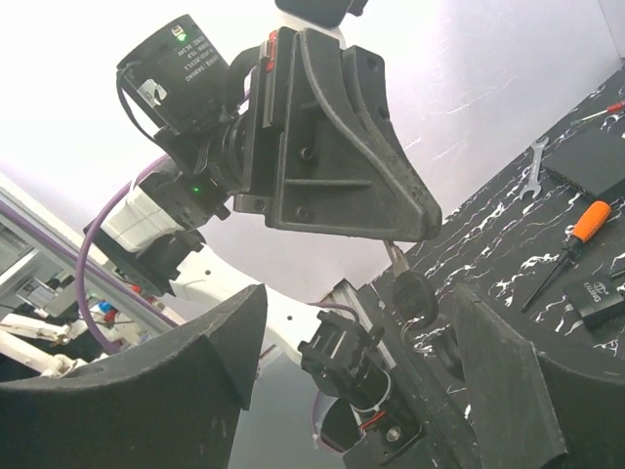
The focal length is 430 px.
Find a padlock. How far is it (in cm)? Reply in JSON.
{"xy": [597, 298], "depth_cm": 46.0}
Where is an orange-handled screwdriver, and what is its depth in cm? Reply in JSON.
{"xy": [597, 214], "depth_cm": 55.2}
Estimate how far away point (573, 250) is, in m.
0.551
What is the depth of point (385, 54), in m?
0.744
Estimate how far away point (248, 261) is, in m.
0.797
